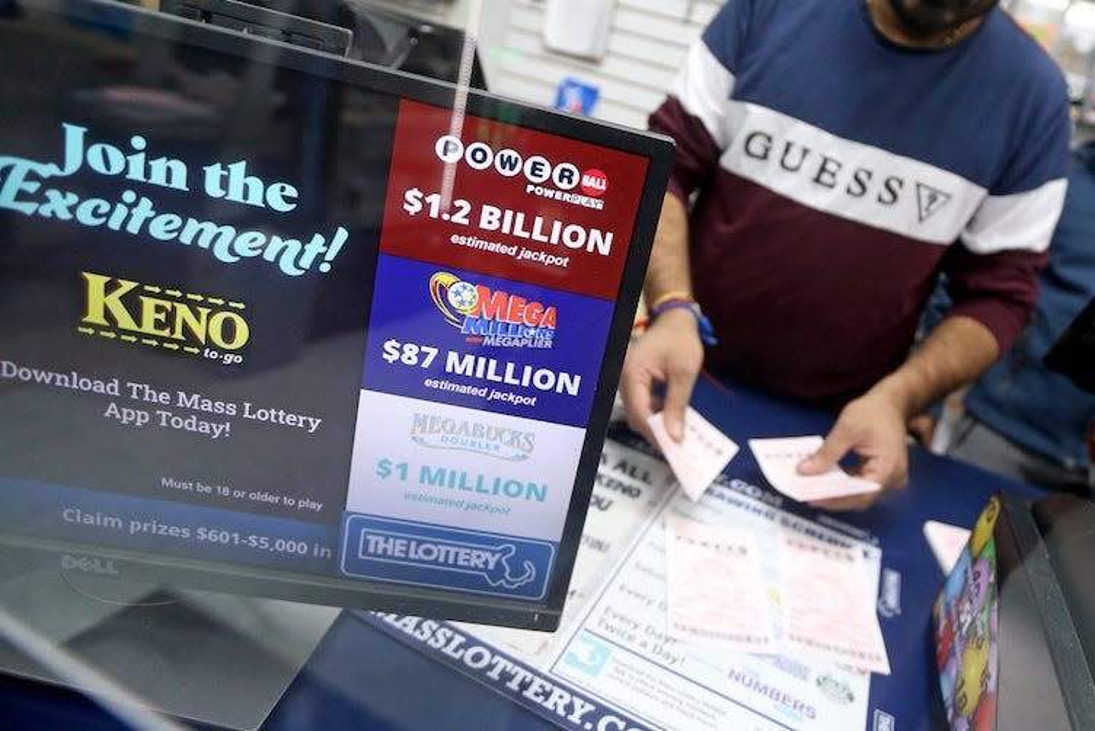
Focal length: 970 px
1. Ignore everything else; how wide is the printed ticket paper at 829,603? Tell me briefly.
The printed ticket paper at 829,603: about 6.6 cm.
2. How long does the printed ticket paper at 829,603 measure from end to end? Tell me briefly.
I make the printed ticket paper at 829,603 about 11.2 cm.
3. Pick the nearer of the beaded bracelet at 693,310 and the printed ticket paper at 829,603. Tell me briefly.
Should be the printed ticket paper.
